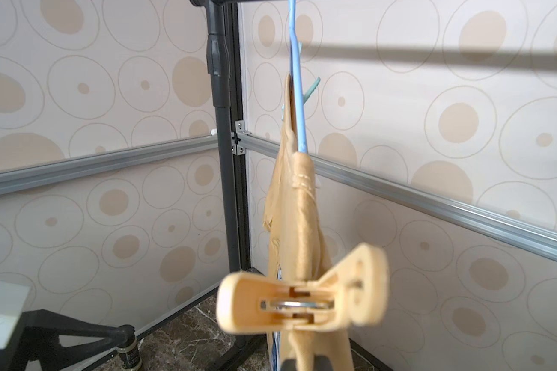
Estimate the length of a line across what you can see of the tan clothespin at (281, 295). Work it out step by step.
Actual span ≈ 4.2 cm
Endpoints: (217, 304), (388, 281)
Apparent span = √((388 − 217)² + (304 − 281)²) = 173 px
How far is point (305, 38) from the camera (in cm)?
58.9
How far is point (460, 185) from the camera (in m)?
0.48
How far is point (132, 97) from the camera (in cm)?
60.0
